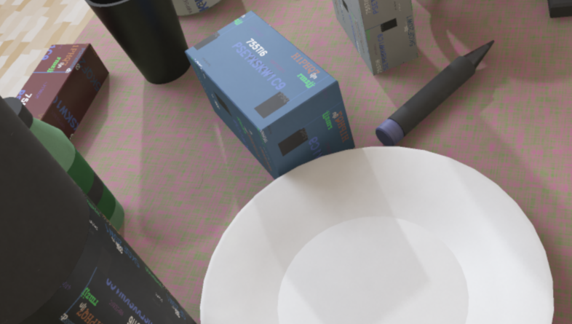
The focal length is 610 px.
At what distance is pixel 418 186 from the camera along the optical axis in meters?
0.408

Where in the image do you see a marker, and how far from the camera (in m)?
[430,97], 0.452 m

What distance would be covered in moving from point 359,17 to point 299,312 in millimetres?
228

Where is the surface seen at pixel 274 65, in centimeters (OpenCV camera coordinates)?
(-0.8, -6.9, 43.6)

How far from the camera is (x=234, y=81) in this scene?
0.436m

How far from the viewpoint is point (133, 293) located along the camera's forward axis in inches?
11.70

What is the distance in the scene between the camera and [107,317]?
279 millimetres

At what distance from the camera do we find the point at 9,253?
0.226m

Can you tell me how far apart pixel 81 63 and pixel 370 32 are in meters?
0.270

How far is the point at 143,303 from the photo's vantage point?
30.5 centimetres

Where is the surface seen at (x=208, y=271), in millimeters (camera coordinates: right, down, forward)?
(-50, 71, 395)

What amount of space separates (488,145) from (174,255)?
238mm

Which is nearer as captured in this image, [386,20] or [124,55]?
[386,20]

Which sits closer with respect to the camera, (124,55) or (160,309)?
(160,309)

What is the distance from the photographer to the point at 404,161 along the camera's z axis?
1.361 ft

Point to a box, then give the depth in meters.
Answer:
[271, 95], 0.417 meters

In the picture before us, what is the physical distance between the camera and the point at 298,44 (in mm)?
556

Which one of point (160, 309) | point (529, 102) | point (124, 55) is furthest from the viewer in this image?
point (124, 55)

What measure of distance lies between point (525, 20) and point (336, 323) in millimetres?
300
